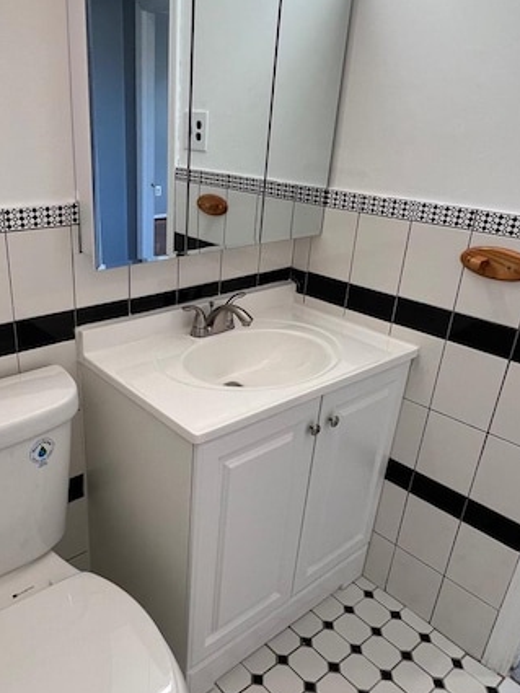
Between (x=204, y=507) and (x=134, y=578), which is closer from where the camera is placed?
(x=204, y=507)

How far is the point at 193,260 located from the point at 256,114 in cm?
40

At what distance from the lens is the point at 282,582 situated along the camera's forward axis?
158 centimetres

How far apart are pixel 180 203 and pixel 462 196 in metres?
0.68

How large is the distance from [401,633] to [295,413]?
2.90 feet

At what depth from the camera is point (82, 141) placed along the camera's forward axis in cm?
120

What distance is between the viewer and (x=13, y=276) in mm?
1213

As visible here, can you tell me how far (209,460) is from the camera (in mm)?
1175

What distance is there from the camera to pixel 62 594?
1.17m

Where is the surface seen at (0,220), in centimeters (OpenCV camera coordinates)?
(-56, -27, 116)

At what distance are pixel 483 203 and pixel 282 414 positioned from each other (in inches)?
27.1

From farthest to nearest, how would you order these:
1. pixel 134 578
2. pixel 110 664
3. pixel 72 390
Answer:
pixel 134 578 > pixel 72 390 > pixel 110 664

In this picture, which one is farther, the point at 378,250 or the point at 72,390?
the point at 378,250

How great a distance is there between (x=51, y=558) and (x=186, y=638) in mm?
376

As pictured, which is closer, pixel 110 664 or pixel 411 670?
pixel 110 664

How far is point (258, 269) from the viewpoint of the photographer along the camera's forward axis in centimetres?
178

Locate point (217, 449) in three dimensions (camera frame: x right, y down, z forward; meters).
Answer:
(-0.10, 0.21, 1.18)

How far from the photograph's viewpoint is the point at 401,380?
5.45 ft

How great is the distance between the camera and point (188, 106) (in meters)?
1.37

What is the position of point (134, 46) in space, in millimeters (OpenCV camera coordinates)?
(-278, -641, 1224)

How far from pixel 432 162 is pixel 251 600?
3.92 ft

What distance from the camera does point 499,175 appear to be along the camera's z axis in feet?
4.67

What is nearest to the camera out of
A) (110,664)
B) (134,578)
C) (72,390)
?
(110,664)
